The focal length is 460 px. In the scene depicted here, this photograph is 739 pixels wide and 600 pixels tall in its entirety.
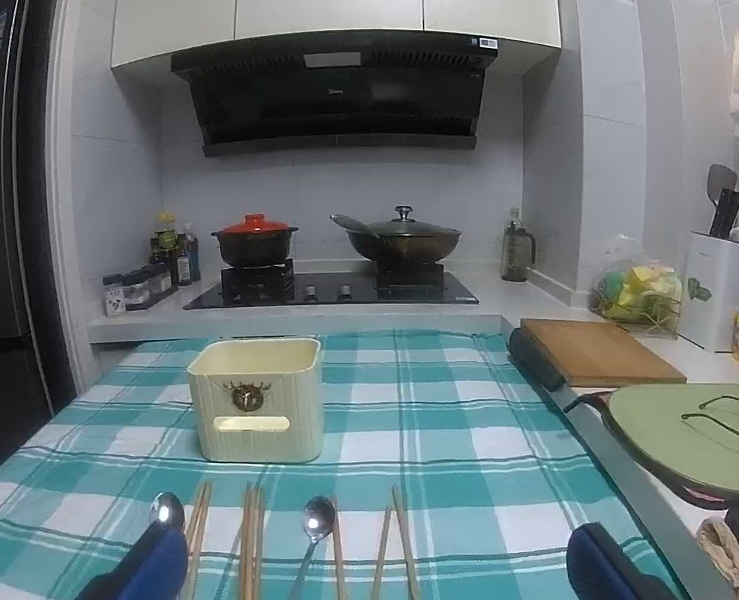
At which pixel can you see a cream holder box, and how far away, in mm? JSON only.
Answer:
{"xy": [258, 398], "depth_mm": 520}

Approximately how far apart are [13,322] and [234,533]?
3.260 feet

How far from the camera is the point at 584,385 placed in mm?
604

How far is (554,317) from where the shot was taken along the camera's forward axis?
3.321 feet

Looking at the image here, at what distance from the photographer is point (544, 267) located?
1317 millimetres

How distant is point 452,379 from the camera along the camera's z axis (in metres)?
0.797

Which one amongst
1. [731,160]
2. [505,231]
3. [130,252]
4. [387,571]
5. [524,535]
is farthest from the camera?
[505,231]

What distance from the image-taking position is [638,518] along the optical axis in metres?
0.397

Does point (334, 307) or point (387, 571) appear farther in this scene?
point (334, 307)

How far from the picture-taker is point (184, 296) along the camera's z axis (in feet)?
4.253

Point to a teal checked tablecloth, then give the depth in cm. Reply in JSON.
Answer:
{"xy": [459, 440], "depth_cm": 59.1}

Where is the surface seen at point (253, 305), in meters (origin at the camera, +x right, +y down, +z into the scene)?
(-0.287, 0.010, 1.125)

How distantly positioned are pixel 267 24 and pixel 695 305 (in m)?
1.243

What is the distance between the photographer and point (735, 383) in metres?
0.581

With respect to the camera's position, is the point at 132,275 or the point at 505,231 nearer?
the point at 132,275

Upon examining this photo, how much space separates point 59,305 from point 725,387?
138.1cm

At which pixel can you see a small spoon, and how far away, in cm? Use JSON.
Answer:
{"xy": [309, 559], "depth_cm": 37.5}

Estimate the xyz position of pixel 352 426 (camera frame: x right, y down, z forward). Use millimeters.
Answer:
(-24, 179, 638)

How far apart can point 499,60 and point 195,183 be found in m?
1.086

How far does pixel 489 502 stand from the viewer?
455mm
